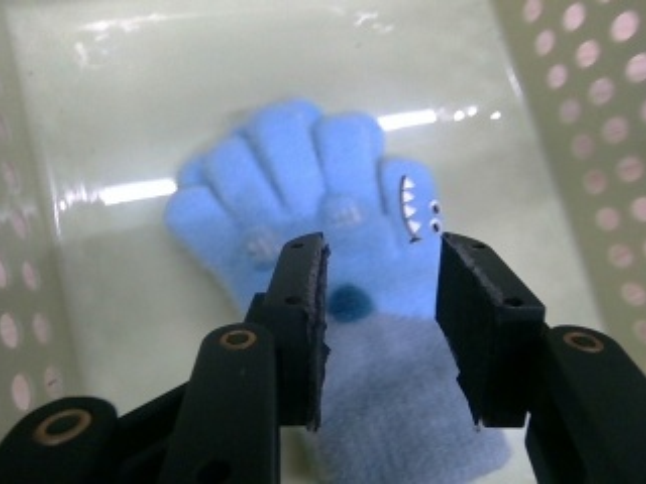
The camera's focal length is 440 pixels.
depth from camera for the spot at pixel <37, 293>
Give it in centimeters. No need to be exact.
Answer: It's roughly 13 centimeters from the lens.
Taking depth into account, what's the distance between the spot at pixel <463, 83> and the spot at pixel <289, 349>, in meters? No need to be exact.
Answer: Estimated: 0.16 meters.
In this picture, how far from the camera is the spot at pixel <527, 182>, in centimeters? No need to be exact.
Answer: Roughly 19 centimeters from the viewpoint.
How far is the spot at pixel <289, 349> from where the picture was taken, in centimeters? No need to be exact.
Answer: That's 7 centimeters.
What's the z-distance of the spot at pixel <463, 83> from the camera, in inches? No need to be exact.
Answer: The camera is 7 inches from the spot at pixel <463, 83>.
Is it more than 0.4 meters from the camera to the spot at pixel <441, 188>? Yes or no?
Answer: no
